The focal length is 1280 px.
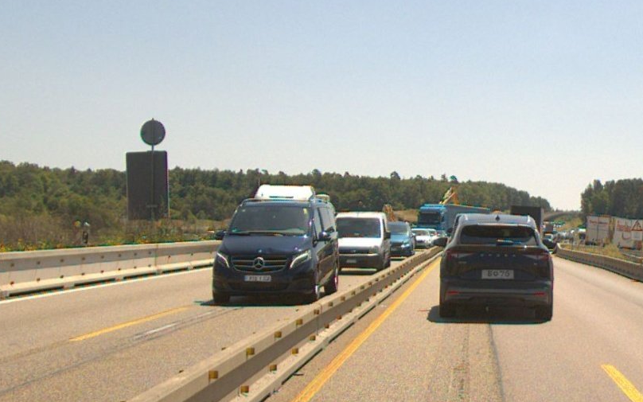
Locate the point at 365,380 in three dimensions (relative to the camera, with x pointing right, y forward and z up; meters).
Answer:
(0.42, 12.35, -1.63)

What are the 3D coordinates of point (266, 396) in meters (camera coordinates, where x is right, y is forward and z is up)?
(-0.44, 10.77, -1.54)

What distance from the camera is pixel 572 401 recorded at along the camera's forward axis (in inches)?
427

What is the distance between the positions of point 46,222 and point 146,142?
9.23m

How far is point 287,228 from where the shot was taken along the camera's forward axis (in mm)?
27102

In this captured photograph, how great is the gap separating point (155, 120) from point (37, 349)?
25.4m

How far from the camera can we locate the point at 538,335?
56.5 ft

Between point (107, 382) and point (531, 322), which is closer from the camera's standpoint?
point (107, 382)

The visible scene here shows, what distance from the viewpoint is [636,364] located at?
543 inches

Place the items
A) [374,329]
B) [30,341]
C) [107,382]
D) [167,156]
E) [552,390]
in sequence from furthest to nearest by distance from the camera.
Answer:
1. [167,156]
2. [374,329]
3. [30,341]
4. [107,382]
5. [552,390]

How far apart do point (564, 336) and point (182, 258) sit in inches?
942

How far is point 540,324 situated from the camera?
19.2 metres

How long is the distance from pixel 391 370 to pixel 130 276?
21.3 meters

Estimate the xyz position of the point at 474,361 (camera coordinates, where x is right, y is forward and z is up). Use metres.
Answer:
(1.65, 13.78, -1.66)

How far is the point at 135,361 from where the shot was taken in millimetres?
14219

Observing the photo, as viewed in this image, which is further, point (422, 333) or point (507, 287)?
point (507, 287)

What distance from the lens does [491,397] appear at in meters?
10.9

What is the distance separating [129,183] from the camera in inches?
1602

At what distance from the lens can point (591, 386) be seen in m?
11.8

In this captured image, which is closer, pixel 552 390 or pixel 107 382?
pixel 552 390

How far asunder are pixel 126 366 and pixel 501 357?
4.05 m

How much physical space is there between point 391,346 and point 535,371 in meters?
2.91

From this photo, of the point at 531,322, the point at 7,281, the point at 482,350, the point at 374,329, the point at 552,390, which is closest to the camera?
the point at 552,390
